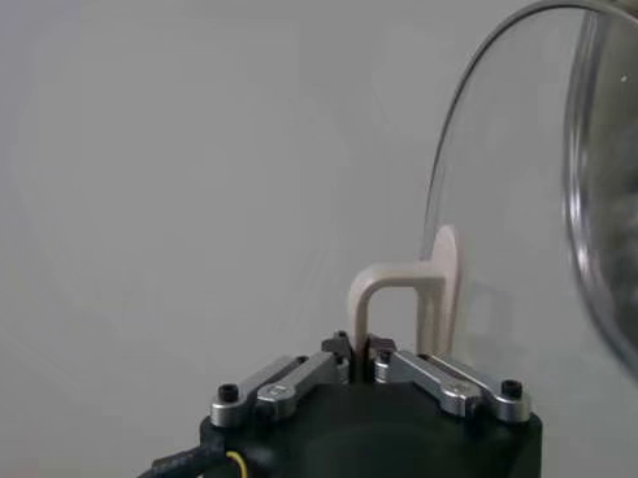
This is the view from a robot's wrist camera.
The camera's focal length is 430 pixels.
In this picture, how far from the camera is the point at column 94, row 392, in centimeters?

Somewhere near 65.2 cm.

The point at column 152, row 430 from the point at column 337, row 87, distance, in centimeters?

Best guess: 56.1 cm.

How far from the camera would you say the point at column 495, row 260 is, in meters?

It's 0.513 m away.

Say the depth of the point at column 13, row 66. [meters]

Approximately 0.597 m.

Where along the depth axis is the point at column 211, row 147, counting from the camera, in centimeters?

Estimated at 56.8 cm.

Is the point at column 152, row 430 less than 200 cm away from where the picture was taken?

yes

